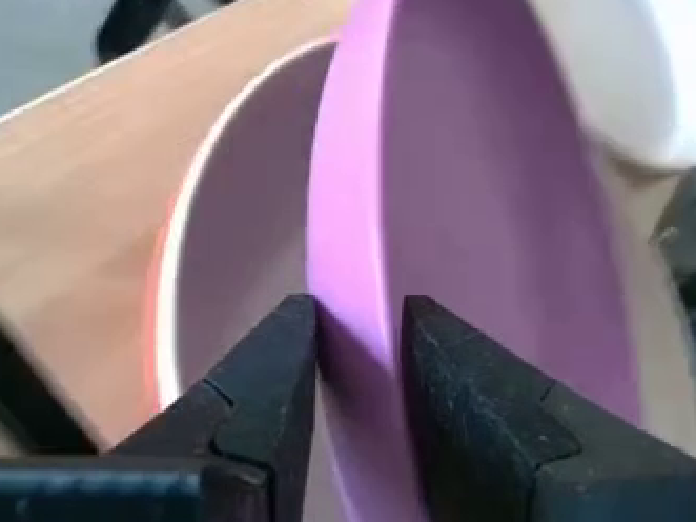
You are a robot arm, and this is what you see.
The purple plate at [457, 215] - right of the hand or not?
yes
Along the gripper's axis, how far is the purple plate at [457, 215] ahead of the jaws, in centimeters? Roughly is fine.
7
